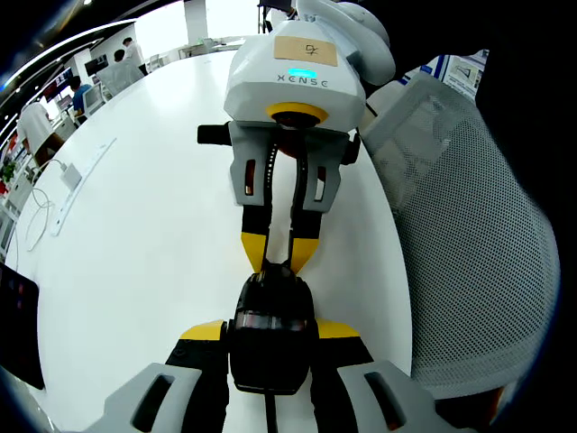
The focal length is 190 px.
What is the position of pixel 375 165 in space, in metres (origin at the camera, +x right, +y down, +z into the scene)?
(0.187, -0.120, 0.319)

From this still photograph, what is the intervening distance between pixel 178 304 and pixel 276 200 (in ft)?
0.52

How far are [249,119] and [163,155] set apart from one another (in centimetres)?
25.9

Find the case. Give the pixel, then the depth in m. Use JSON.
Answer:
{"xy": [271, 311], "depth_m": 0.090}

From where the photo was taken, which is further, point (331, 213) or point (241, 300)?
point (331, 213)

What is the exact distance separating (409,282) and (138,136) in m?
0.57

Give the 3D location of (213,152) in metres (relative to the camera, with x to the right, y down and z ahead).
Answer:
(-0.100, -0.117, 0.271)

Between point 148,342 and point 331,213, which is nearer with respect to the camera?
point 148,342

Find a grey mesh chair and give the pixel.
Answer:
(469, 226)

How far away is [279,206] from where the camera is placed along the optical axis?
0.22 meters

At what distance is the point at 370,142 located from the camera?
1.049ft

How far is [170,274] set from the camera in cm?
17.5

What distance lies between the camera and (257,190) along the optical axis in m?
0.14

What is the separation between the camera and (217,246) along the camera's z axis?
19.5cm

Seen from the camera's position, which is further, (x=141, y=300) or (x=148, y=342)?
(x=141, y=300)

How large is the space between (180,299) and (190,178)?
0.16 meters

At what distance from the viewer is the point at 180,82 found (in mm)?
524

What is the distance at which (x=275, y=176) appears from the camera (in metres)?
0.25

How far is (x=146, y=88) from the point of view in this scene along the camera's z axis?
557mm
